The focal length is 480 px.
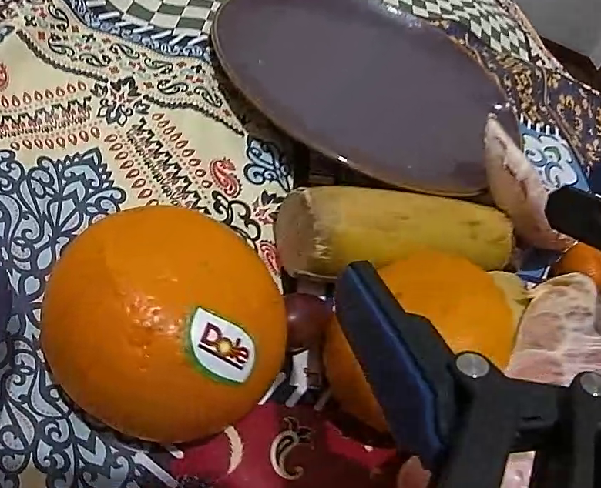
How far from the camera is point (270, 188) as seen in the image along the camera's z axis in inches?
7.77

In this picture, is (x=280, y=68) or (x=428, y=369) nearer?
(x=428, y=369)

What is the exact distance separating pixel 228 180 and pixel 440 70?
18.7 centimetres

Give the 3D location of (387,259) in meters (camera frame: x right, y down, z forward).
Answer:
(0.032, 0.007, 0.173)

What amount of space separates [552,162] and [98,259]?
291 mm

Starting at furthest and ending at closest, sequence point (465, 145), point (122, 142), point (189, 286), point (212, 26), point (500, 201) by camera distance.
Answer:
point (465, 145), point (212, 26), point (500, 201), point (122, 142), point (189, 286)

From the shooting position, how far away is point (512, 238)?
20.1 cm

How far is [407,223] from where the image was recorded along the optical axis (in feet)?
0.580

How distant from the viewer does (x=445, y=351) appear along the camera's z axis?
90 millimetres

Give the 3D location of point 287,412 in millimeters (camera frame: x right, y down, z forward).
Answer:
(-2, 55, 148)

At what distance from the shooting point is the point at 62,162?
157 millimetres

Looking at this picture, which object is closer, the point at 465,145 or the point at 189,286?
the point at 189,286

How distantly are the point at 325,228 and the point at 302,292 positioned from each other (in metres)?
0.024

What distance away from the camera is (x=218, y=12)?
23.5 cm

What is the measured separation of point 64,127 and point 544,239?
0.219m

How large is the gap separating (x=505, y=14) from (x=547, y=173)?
0.268 meters

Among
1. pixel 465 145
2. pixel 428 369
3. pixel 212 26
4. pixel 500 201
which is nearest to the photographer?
pixel 428 369

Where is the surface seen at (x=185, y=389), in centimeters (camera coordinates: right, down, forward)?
(-2.4, 3.4, 10.2)

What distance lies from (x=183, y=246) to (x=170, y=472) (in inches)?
2.59

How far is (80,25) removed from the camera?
0.194 metres

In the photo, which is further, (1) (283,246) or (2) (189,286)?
(1) (283,246)

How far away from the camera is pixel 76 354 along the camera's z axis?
9.9 centimetres

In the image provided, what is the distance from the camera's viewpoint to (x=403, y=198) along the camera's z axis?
0.595ft
